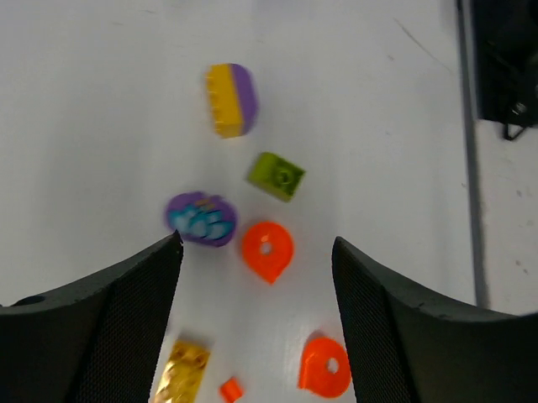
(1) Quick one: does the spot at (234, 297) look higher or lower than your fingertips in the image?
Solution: In the image, the spot at (234, 297) appears lower than the fingertips.
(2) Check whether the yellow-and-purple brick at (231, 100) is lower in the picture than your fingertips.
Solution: No.
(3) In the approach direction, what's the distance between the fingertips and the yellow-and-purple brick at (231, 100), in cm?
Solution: The along-axis distance from the fingertips to the yellow-and-purple brick at (231, 100) works out to 19.2cm.
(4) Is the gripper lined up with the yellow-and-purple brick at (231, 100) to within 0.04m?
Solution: no
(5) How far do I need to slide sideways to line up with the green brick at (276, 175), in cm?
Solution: The horizontal offset in the image from the tool tip to the green brick at (276, 175) is 1.3cm right.
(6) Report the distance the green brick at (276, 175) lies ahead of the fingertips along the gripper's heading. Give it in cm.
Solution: The along-axis distance from the fingertips to the green brick at (276, 175) works out to 13.7cm.
